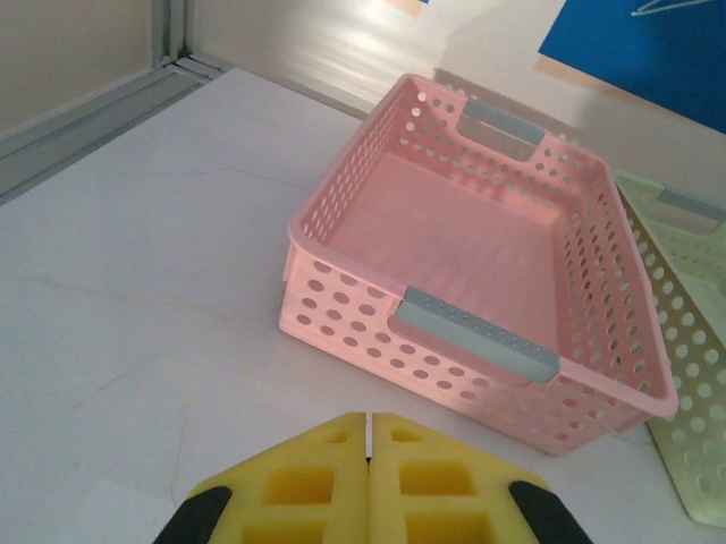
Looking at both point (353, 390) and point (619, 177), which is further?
point (619, 177)

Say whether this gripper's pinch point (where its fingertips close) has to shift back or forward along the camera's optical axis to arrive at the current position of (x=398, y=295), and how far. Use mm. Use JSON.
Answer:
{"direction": "forward", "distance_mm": 109}

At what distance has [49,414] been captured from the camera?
7.92 inches

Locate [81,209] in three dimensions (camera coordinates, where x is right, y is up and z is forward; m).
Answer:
(-0.185, 0.041, 0.290)

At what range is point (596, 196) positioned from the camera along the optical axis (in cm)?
39.5

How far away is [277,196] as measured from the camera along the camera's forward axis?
14.23 inches

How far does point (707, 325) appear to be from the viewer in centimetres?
27.5

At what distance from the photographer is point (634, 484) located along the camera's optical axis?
0.27 meters

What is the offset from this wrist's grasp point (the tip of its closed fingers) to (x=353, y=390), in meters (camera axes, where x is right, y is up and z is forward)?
(-0.008, -0.034, 0.165)

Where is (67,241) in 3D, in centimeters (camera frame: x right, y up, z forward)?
(-18.0, 1.8, 26.8)

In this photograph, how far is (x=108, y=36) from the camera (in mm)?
445

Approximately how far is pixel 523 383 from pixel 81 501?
0.21m

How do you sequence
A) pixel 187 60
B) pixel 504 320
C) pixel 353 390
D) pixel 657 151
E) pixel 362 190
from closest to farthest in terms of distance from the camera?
1. pixel 353 390
2. pixel 504 320
3. pixel 362 190
4. pixel 657 151
5. pixel 187 60

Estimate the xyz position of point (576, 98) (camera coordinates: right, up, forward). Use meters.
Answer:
(0.227, 0.184, 0.470)

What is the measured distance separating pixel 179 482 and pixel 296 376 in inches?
3.10

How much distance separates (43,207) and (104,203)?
0.113 feet

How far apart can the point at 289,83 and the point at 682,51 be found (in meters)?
0.41

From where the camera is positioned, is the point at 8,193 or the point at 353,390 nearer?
the point at 353,390

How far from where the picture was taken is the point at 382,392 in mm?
263

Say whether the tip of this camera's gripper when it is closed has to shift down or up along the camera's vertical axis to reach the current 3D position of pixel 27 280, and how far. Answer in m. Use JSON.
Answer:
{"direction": "up", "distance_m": 0.030}

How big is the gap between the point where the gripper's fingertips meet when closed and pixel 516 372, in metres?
0.14

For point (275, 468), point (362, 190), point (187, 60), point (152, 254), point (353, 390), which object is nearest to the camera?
point (275, 468)

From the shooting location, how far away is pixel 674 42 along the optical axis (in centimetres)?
41.9

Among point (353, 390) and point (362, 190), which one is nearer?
point (353, 390)

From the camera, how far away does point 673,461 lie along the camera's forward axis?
282mm

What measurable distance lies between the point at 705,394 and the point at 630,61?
1.099 ft

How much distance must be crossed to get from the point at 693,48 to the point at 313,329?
17.71 inches
